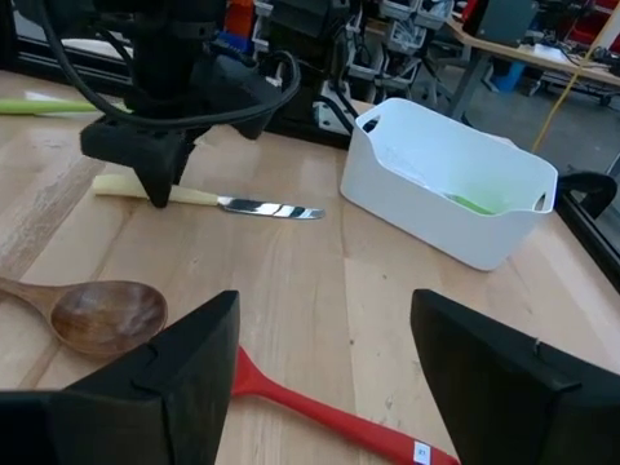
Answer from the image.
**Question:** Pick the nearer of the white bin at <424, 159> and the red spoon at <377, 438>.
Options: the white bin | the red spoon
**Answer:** the red spoon

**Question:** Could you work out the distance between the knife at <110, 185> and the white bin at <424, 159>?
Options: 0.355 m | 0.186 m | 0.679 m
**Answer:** 0.355 m

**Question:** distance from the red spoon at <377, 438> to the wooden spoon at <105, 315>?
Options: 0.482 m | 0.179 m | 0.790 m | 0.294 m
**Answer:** 0.179 m

